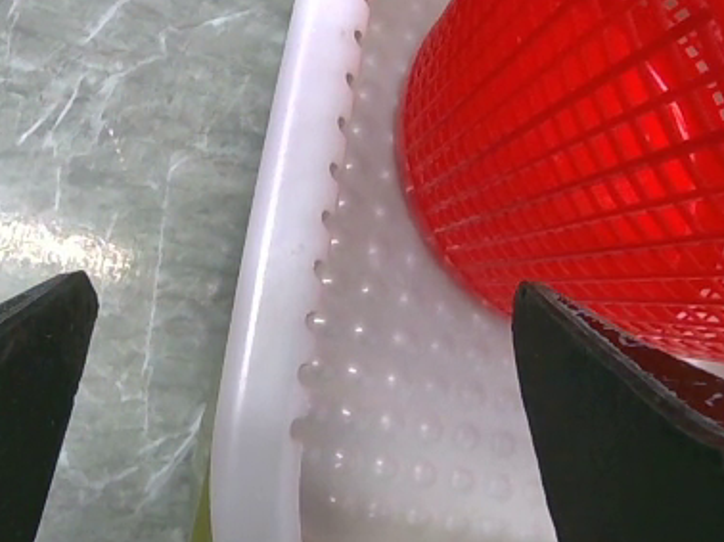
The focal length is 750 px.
- How far away does the point at <100, 489> sit from the point where this was shot?
- About 31.4cm
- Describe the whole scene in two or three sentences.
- A glossy plastic item with a mesh-like grid of openings sits on a pale, bumpy surface with a raised, rounded edge. To the left is a grey-green surface with a marble-like pattern and a bright reflection. Two dark gripper fingers reach in from the lower left and lower right.
- Depth reading at the point located at <295, 318>?
- About 15.8cm
- Estimate the distance from the camera to the point at <405, 341>.
- About 33.8cm
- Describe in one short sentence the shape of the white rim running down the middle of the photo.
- It is a long, smooth, rounded strip.
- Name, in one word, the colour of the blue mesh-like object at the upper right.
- Red
- In this image, which is closer: the point at <546, 140> or the point at <33, 123>?
- The point at <546, 140>
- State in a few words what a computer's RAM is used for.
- Short-term storage of working data
